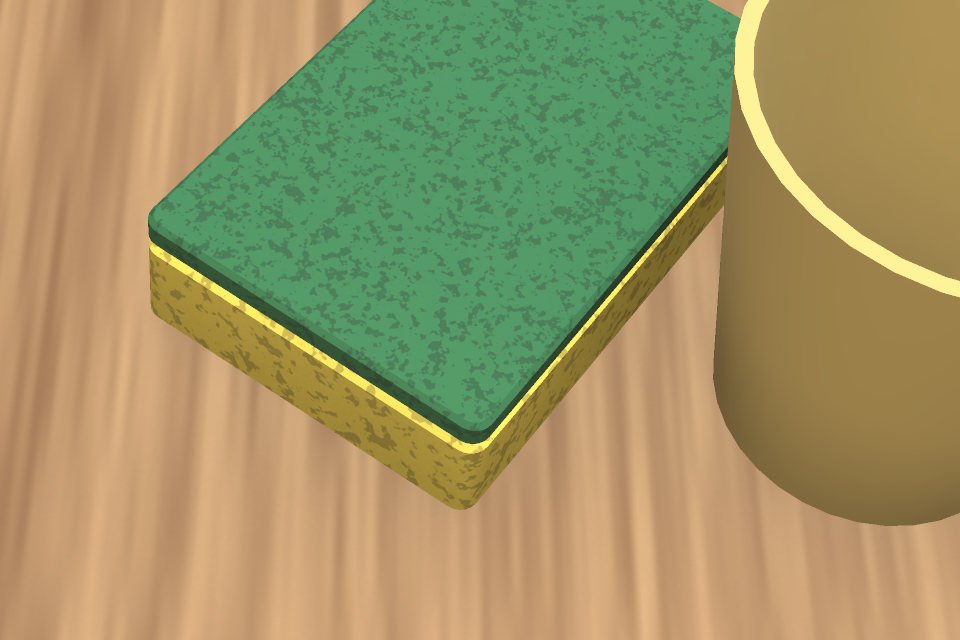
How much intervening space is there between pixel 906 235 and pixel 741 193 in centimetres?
7.9

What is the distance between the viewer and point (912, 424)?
13.85 inches

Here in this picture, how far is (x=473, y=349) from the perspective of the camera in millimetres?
367

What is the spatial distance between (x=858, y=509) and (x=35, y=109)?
17.5cm

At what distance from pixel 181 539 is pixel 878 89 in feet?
0.479

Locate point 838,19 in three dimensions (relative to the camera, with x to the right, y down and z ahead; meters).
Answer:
(0.061, -0.051, 0.371)

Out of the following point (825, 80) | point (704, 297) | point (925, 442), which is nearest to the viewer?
point (925, 442)

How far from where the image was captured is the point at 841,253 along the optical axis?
0.321m

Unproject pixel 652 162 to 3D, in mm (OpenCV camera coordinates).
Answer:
(31, -29, 396)

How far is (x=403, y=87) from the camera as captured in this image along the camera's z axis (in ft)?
1.312

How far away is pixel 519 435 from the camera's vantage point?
38.1cm

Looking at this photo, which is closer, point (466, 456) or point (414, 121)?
point (466, 456)

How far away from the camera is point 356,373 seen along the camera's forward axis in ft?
1.207

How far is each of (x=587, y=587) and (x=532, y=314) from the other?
4.8 cm

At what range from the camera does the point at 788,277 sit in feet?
1.113

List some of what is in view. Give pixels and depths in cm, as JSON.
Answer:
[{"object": "sponge", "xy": [452, 217], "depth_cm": 38.3}]

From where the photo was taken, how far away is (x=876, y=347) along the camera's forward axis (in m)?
0.335

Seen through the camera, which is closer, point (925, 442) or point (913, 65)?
point (925, 442)
